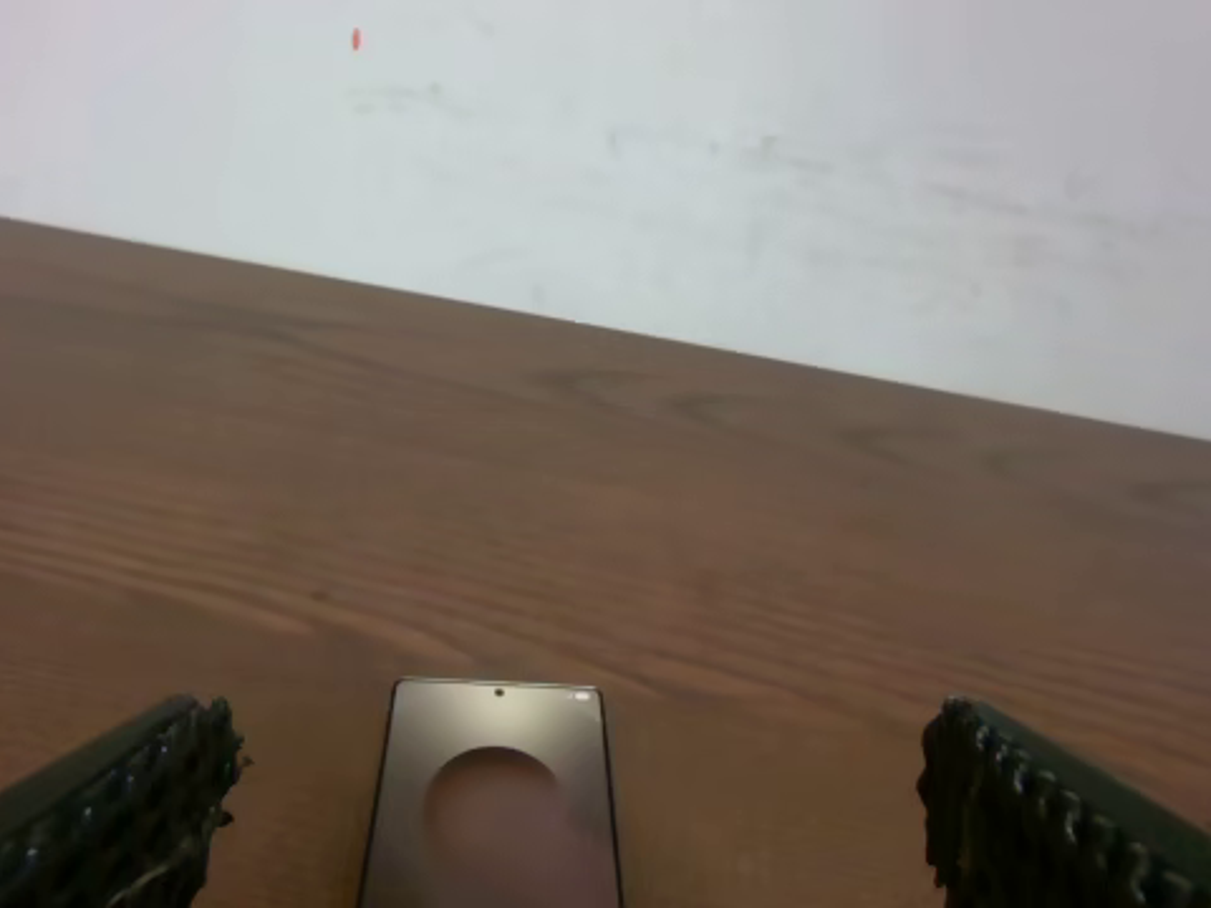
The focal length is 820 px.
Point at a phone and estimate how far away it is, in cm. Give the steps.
Location: (493, 803)
Opposite edges: (377, 793), (611, 793)
Apparent span = 611 − 377 = 234 px
Real span ≈ 7.8 cm
Distance = focal length × real span / apparent span = 820 × 7.8 / 234 = 27.3 cm
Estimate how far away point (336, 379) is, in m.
0.485
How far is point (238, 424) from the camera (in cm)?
43.0
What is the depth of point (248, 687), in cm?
29.3
